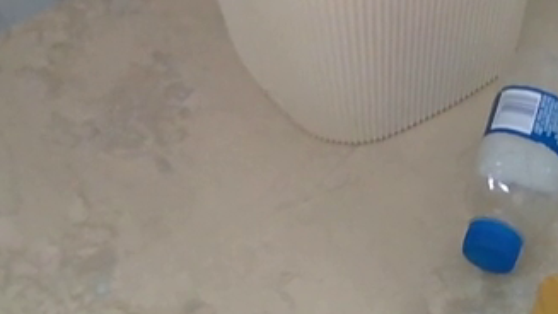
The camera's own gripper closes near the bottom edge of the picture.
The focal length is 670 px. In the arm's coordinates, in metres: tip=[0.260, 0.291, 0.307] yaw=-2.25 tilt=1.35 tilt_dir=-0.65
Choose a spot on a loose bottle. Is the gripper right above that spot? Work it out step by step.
Loose bottle: at (524, 154)
Spot straight below the gripper: below the picture
Gap right in the picture ≈ 0.131 m
Gap up in the picture ≈ 0.223 m
Picture right, in the arm's axes = (cos(yaw), sin(yaw)) = (cos(-2.25), sin(-2.25)) = (-0.628, -0.778)
Picture up, in the arm's axes = (-sin(yaw), cos(yaw)) = (0.778, -0.628)
Move = gap right * picture right + gap up * picture up = 0.131 * (-0.628, -0.778) + 0.223 * (0.778, -0.628) = (0.091, -0.242) m
Goal = tip + move = (0.260, 0.291) + (0.091, -0.242) = (0.351, 0.049) m
Distance to move = sqrt(0.091^2 + (-0.242)^2) = 0.259 m
Lined up (within 0.02 m)? 0.259 >= 0.02, so no
